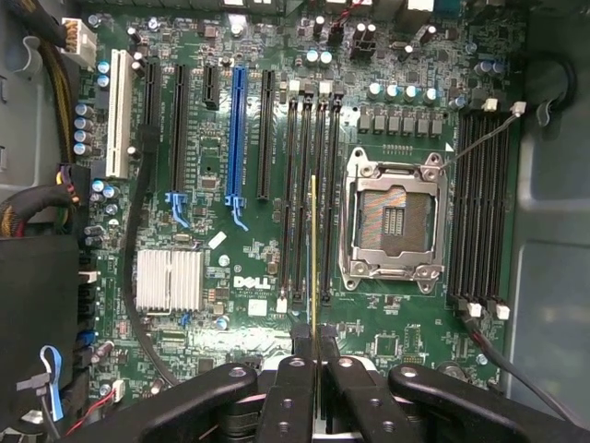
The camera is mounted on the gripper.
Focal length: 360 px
Question: If you slide a sheet of paper down over the printed photo from its top edge, which of the silver heatsink or the CPU socket gets hidden first?
Answer: The CPU socket.

Question: To increase the gap between the silver heatsink and the CPU socket by moving only the silver heatsink, do I sweep it right or left in the image?
Answer: Left.

Question: If you cut the photo in half but wanted to keep the silver heatsink, which half would you keep, left or right?
Answer: Left.

Question: If this photo were flipped horizontally, which side would the CPU socket be on, right or left?
Answer: Left.

